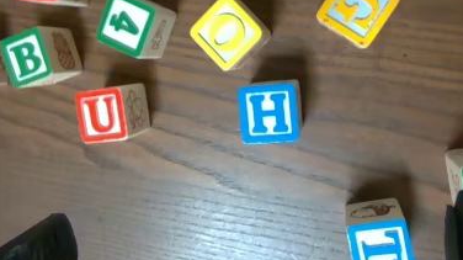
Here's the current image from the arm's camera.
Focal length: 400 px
From the camera's perspective, does the hand sit right or left of the yellow cube located at <361, 1>?
[a] right
[b] left
b
As seen in this image, should the gripper go up or down to move away from the yellow cube located at <361, 1>?
[a] down
[b] up
a
